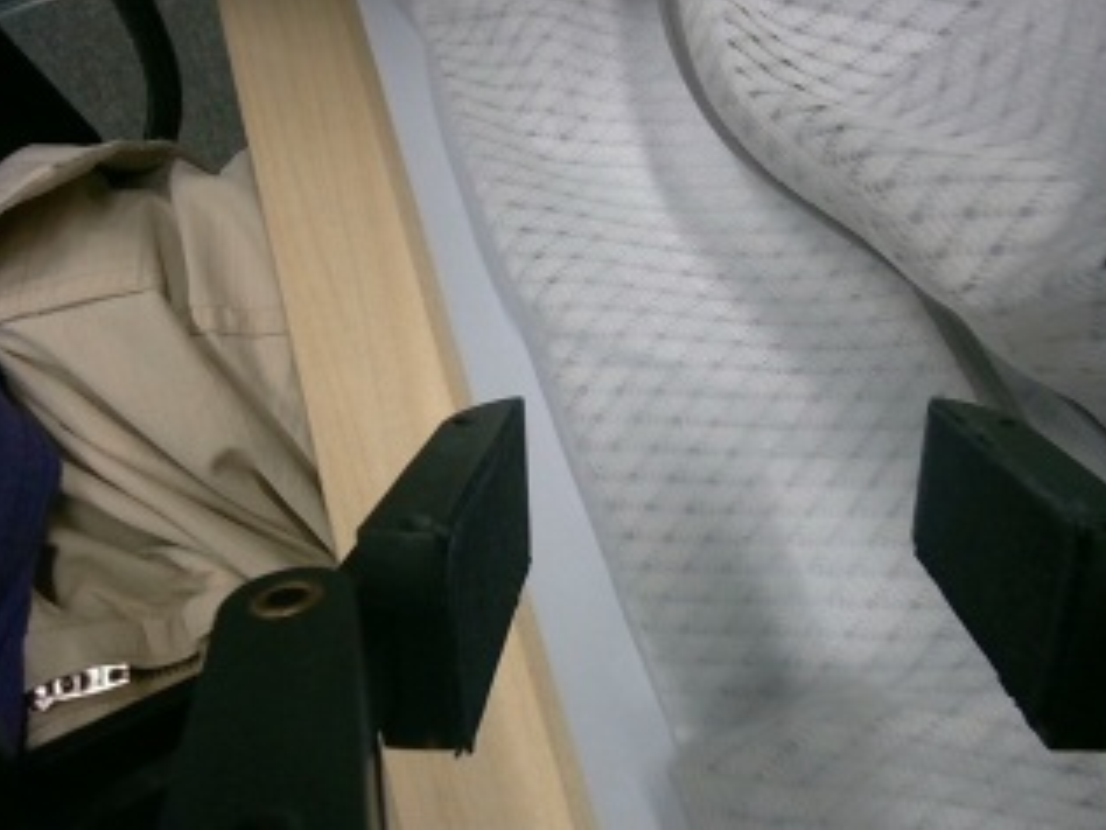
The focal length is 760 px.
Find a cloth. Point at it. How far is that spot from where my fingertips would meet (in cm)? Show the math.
Where the fingertips would meet: pixel (720, 453), depth ≈ 11.2 cm
Cloth: pixel (113, 288), depth ≈ 21.9 cm
Ahead = object depth - fingertip depth = 21.9 - 11.2 = 10.7 cm
Right of the fingertips ≈ -16.7 cm
Down from the fingertips ≈ -4.1 cm
Straight-line distance = √(ahead² + right² + down²) = √(10.7² + (-16.7)² + (-4.1)²) = 20.3 cm
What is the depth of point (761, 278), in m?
0.164
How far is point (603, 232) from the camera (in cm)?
17.3
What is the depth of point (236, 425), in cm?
22.3
